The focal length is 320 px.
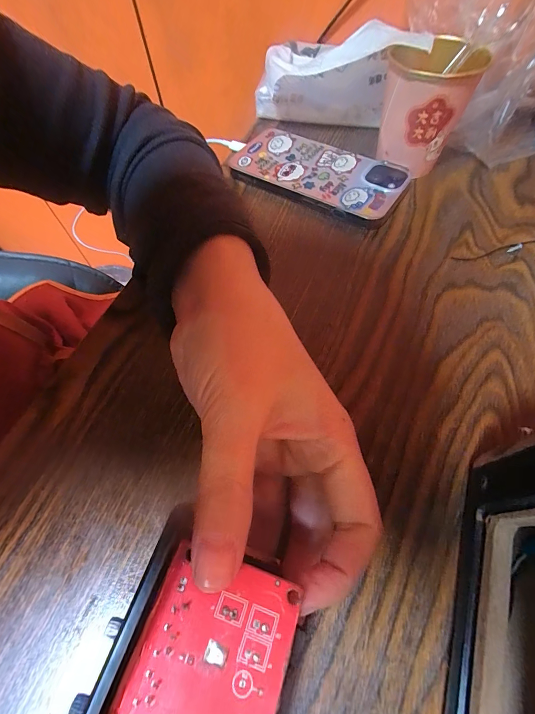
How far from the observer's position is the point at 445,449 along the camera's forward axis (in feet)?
0.550

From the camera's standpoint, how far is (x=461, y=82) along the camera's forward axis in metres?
0.217

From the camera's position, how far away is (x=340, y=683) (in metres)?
0.126

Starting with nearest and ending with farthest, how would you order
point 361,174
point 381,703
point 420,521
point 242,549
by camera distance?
point 242,549 < point 381,703 < point 420,521 < point 361,174

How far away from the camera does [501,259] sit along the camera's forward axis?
9.04 inches

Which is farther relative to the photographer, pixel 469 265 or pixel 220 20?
pixel 220 20

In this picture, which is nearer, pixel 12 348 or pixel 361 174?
pixel 12 348

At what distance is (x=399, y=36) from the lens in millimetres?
240

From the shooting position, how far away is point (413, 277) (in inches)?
8.87

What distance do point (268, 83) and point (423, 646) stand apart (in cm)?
41.4

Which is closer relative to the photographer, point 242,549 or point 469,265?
point 242,549

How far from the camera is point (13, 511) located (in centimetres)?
16.0

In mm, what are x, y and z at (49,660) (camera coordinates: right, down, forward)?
(-90, 125, 132)

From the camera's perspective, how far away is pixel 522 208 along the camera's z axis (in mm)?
254

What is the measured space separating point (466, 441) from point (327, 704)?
129 mm

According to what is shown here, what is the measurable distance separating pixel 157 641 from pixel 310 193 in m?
0.279

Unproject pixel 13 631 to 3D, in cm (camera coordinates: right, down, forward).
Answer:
(-10.8, 11.7, 13.7)

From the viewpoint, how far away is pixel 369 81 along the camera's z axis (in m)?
0.303

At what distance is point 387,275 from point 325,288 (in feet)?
0.152

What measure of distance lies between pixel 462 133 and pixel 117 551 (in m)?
0.395

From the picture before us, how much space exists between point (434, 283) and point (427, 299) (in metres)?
0.016

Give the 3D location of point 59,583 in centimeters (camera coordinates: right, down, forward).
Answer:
(-9.4, 10.2, 14.5)

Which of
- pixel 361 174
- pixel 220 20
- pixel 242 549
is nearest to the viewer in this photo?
pixel 242 549
